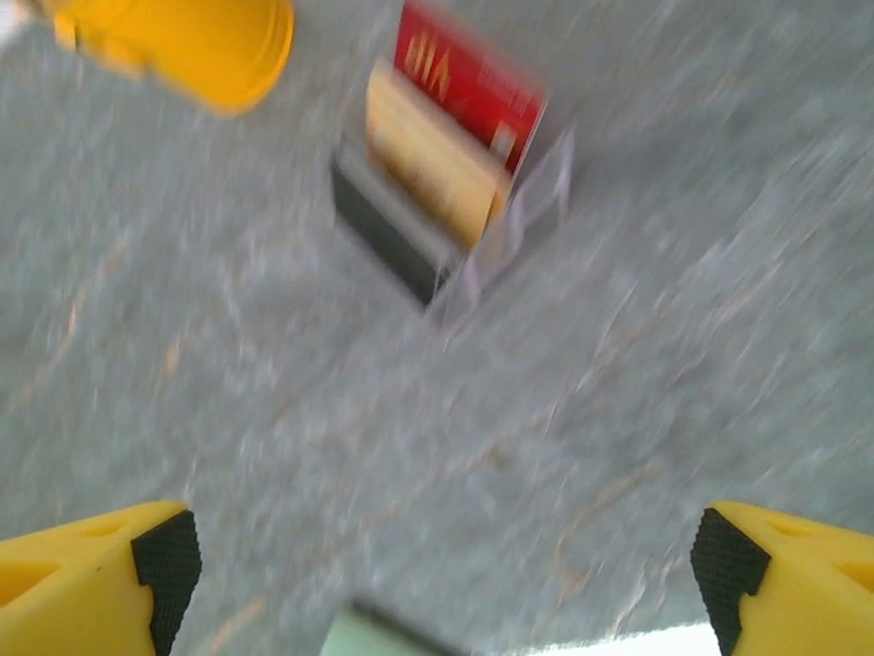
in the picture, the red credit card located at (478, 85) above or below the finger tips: above
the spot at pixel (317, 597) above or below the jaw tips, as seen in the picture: below
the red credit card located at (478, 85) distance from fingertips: 185 mm
